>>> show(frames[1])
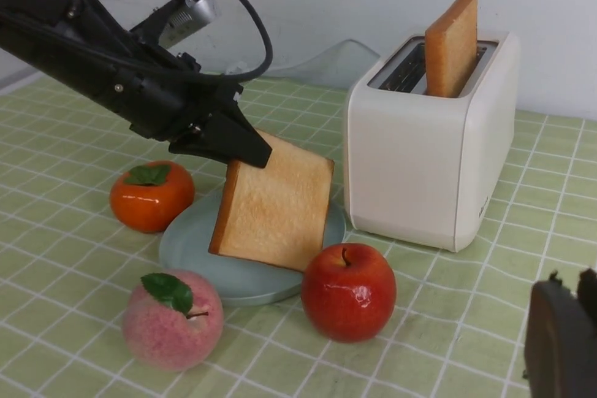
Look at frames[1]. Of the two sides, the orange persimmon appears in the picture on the left.
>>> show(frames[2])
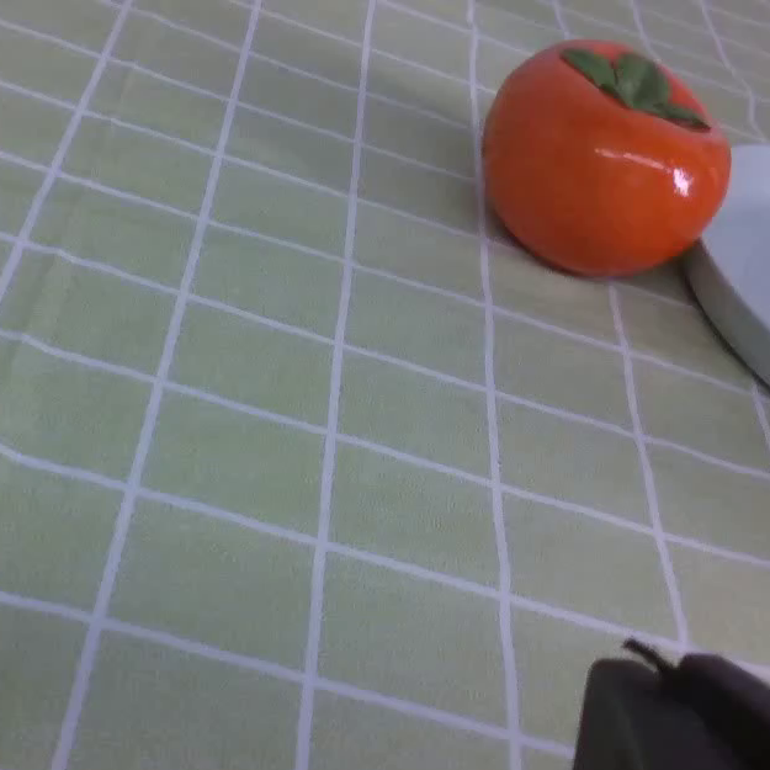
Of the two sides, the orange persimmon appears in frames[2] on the right.
